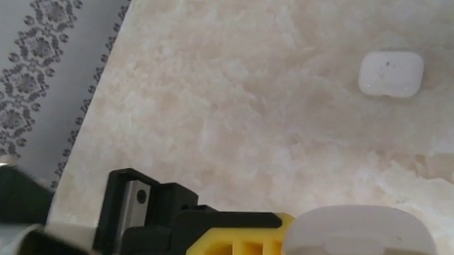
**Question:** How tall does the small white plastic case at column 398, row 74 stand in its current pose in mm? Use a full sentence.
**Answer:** The small white plastic case at column 398, row 74 stands 21mm high.

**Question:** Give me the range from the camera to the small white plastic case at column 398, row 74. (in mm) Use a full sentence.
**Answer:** Along the camera's viewing axis, the small white plastic case at column 398, row 74 is 362mm out.

